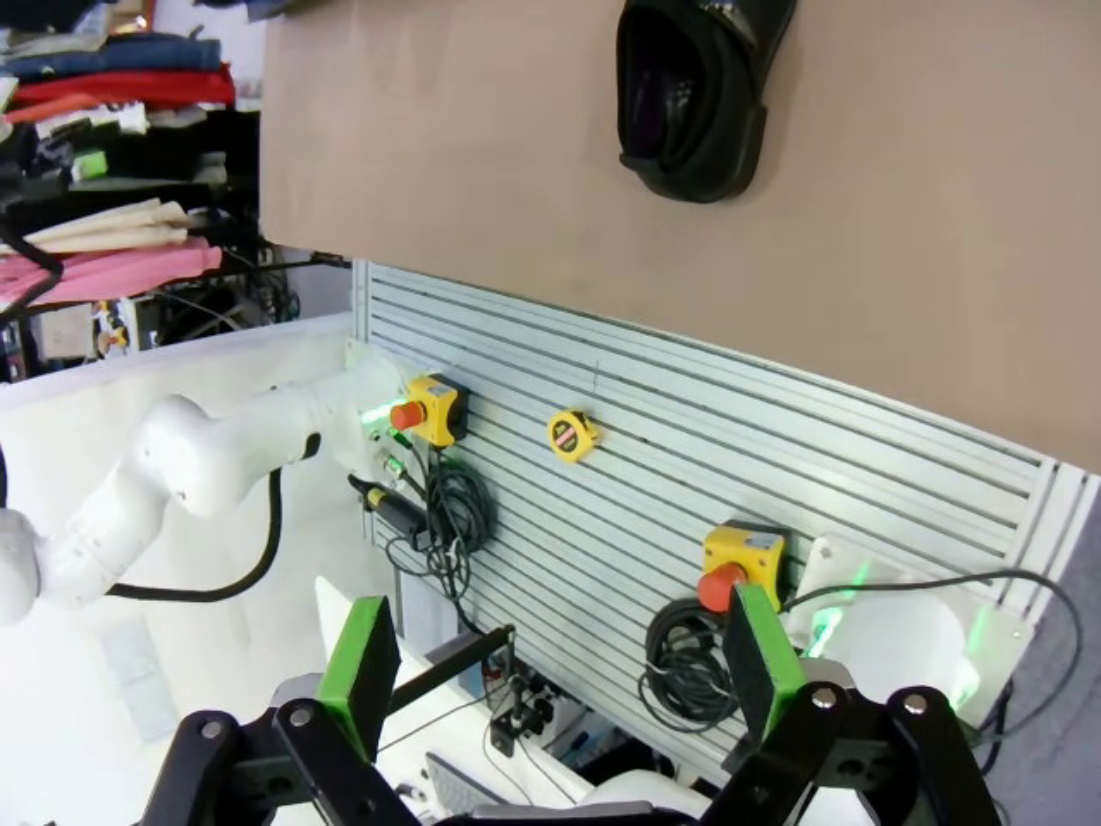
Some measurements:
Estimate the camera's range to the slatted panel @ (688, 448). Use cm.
65.5
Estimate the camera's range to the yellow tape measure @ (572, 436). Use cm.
73.7
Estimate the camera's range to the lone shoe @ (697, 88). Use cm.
33.4
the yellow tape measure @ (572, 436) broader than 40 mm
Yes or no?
yes
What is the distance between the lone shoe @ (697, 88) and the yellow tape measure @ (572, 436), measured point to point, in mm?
461
